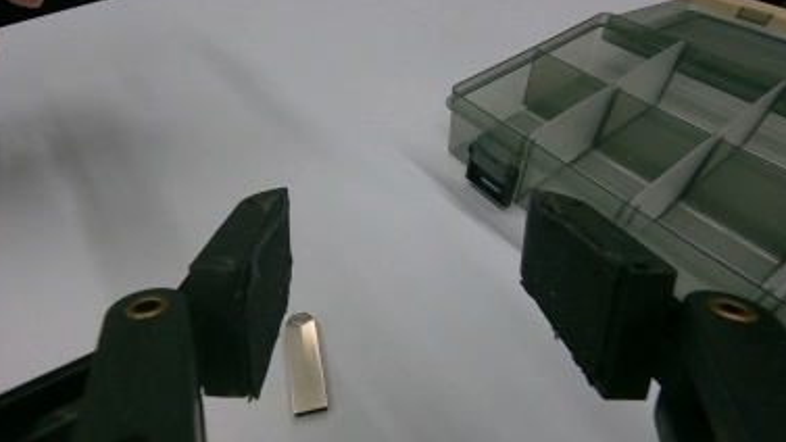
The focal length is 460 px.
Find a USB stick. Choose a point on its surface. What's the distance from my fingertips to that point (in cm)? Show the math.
Where the fingertips would meet: at (404, 219), depth: about 11.2 cm
USB stick: at (305, 363), depth: about 17.3 cm
Forward = object depth - fingertip depth = 17.3 - 11.2 = 6.1 cm
Right of the fingertips: about -3.3 cm
Down from the fingertips: about 5.9 cm
Total distance = sqrt(forward^2 + right^2 + down^2) = sqrt(6.1^2 + (-3.3)^2 + 5.9^2) = 9.1 cm
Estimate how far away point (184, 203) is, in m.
0.234
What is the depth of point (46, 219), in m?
0.230
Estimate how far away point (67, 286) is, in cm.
20.2
